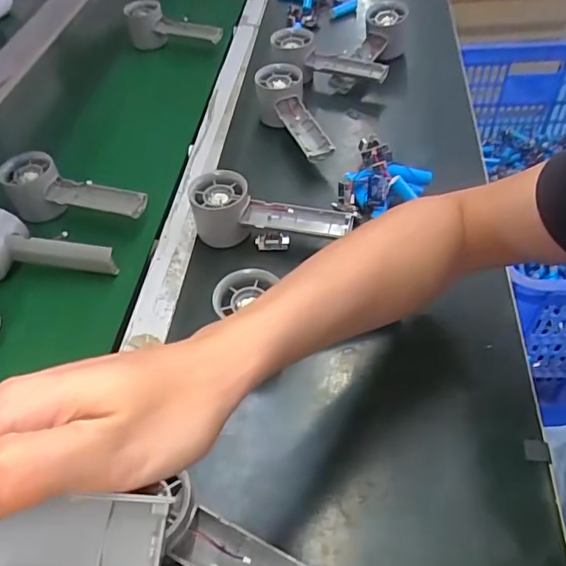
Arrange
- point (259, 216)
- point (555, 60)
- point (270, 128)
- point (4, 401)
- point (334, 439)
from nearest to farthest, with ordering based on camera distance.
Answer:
point (4, 401), point (334, 439), point (259, 216), point (270, 128), point (555, 60)

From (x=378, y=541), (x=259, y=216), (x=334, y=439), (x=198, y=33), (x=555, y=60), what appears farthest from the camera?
(x=555, y=60)

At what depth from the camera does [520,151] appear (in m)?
1.024

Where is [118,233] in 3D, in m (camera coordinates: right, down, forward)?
(-0.181, -0.055, 0.572)

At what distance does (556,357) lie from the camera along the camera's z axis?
71.6 centimetres

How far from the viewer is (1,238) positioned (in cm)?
50.2

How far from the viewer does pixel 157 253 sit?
1.717ft

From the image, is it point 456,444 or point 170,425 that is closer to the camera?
point 170,425

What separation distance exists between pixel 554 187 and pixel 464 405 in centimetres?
17.9

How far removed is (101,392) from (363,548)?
9.66 inches

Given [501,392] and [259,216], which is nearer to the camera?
[501,392]

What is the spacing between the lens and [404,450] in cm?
37.9

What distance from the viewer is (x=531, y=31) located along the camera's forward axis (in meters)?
1.587

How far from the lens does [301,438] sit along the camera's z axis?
1.277 feet

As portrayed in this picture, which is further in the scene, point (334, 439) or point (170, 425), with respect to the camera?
point (334, 439)

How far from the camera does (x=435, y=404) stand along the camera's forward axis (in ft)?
1.312

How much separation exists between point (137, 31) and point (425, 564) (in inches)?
30.97

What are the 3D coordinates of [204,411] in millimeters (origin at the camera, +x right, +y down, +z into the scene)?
(-29, 48, 195)

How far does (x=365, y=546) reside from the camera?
0.345 meters

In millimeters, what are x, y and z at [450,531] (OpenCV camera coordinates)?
(111, 165, 347)

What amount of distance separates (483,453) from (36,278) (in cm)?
44.2

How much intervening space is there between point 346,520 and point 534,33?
5.624 feet
